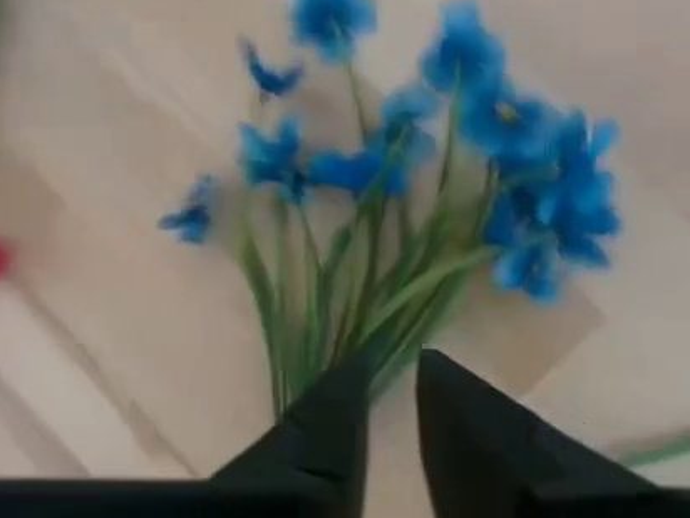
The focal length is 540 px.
So how far away from us is the spot at 394,391 in this picture? (in cm) A rough figure will do. Approximately 23 centimetres.
Compute the depth of the spot at 0,91 in camera coordinates. (in cm) A rough figure will do. Approximately 25 centimetres.
Depth to the spot at 471,14, please. (in cm) A rough figure will do. Approximately 21 centimetres.
